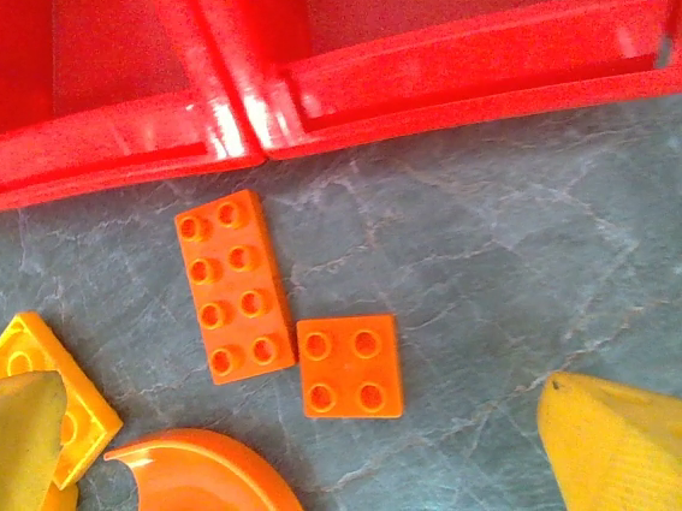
So how far away from us is the orange square brick @ column 349, row 354 in this picture in m? No need to be exact.
0.15 m
